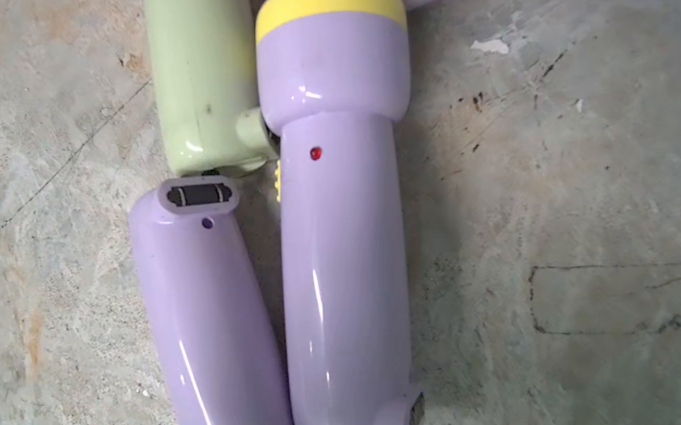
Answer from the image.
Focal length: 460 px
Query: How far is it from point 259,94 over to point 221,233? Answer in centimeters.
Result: 4.2 cm
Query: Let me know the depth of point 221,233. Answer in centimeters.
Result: 14.2 cm
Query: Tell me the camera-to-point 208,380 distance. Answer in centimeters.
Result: 12.9 cm
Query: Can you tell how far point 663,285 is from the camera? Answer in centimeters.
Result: 13.6 cm
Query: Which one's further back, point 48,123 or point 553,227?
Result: point 48,123
